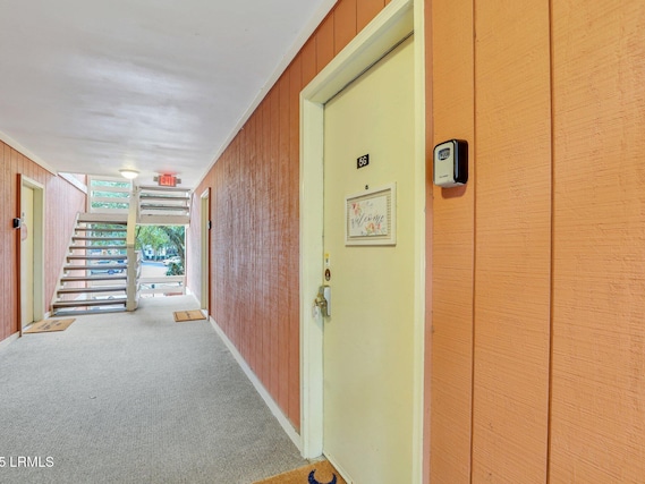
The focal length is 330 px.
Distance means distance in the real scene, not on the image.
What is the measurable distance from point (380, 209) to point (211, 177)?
4223 mm

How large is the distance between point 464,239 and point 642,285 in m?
0.36

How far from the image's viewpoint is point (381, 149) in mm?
1338

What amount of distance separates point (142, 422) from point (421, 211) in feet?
7.29

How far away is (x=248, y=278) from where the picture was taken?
294cm

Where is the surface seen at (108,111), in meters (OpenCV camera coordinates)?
(-1.83, -1.12, 2.87)

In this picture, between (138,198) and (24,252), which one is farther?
(138,198)

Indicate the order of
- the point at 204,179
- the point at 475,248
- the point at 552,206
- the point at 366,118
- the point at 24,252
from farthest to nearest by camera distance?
the point at 204,179, the point at 24,252, the point at 366,118, the point at 475,248, the point at 552,206

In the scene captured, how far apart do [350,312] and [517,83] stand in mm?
1104

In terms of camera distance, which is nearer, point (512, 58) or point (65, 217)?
point (512, 58)

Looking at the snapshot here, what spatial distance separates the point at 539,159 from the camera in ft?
2.29

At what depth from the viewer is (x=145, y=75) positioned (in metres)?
2.23

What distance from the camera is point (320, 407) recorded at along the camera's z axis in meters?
1.80

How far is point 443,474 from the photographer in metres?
0.91

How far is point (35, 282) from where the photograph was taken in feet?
15.9

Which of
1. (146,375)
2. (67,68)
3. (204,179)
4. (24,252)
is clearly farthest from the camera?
(204,179)

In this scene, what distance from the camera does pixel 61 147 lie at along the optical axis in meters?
4.03

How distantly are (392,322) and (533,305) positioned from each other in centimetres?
61

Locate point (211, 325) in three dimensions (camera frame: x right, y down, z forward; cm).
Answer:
(-157, 119, 474)

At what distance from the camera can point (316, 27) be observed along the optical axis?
5.50 feet

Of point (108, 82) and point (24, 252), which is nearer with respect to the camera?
point (108, 82)

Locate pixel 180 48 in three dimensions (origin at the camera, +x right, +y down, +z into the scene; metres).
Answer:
(-0.81, -1.11, 1.92)

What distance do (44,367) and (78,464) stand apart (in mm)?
1886
